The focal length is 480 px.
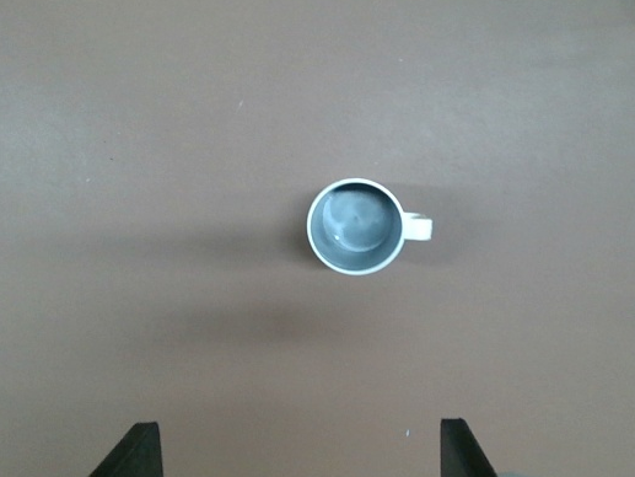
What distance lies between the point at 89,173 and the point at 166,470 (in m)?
0.348

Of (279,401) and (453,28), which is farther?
(279,401)

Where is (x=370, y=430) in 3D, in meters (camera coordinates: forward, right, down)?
(0.518, 0.059, 0.214)

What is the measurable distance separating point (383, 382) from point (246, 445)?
0.175m

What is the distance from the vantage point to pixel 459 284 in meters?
0.485

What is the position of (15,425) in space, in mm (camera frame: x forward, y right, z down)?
(567, -359, 223)

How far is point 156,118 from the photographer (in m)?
0.496

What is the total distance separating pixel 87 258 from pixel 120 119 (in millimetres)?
155

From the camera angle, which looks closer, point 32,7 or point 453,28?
point 453,28

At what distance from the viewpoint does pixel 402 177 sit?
0.477 meters

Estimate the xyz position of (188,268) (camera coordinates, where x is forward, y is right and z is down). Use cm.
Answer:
(51.6, -13.8, 3.3)

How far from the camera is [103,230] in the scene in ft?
1.706

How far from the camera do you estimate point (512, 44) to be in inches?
17.62

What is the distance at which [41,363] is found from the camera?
1.809 ft

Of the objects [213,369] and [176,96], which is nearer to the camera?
[176,96]

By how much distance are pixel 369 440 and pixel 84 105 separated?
471 mm

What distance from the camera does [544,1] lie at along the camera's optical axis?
439mm

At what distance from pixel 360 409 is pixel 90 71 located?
45.5 centimetres

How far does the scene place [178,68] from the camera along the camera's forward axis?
486 millimetres

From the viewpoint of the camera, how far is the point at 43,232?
0.528 meters

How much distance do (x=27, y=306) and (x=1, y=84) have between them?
0.240 metres
